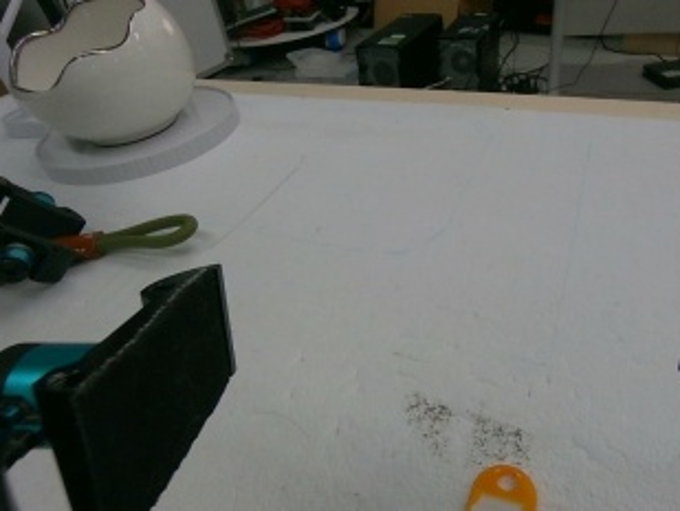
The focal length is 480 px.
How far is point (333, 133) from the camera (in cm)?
39.3
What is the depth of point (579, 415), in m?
0.183
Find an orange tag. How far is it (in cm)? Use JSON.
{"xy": [502, 494], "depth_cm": 16.1}
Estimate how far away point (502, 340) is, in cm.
21.4
